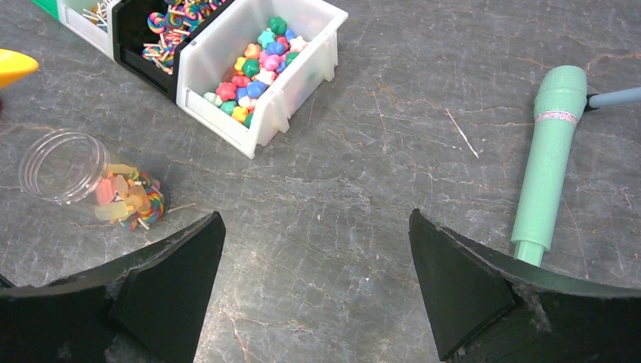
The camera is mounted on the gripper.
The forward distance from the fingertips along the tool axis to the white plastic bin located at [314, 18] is 301 mm.
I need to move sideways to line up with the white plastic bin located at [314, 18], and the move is 3 mm left.
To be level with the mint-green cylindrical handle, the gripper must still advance 191 mm.
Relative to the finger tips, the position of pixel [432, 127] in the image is higher.
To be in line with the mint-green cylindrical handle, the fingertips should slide 247 mm right.
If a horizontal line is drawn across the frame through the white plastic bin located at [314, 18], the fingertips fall below it.
